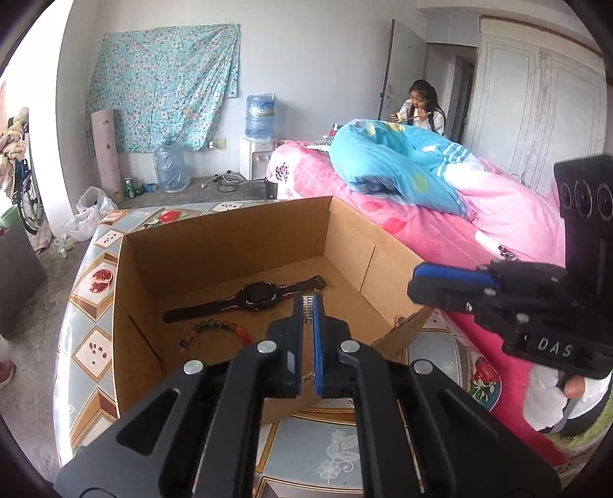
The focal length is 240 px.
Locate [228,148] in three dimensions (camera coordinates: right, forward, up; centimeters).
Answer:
(-73.2, 194.2, 87.4)

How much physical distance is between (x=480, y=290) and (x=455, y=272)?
2.2cm

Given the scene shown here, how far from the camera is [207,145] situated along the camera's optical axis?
1.809 metres

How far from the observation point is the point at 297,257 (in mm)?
382

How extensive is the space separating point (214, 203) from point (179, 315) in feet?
1.104

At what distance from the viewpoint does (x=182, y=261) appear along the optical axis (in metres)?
0.276

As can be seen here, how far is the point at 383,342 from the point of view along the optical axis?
0.540 ft

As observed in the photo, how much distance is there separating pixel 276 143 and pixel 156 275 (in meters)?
1.908

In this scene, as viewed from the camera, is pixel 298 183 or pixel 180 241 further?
pixel 298 183

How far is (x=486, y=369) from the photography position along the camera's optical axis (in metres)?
0.220

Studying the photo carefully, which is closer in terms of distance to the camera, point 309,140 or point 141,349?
point 141,349

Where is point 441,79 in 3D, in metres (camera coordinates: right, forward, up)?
(1.930, 2.358, 2.372)

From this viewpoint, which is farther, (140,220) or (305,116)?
(305,116)

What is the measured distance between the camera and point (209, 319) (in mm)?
270

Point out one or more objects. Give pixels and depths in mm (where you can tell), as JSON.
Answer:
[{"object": "beaded bracelet", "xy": [215, 333]}, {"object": "black watch", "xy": [257, 297], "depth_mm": 298}, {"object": "open cardboard box", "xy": [130, 344], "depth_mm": 138}]

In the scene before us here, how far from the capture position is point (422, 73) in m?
2.169

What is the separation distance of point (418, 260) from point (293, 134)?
2179 mm

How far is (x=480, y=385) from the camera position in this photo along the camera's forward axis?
20.2cm
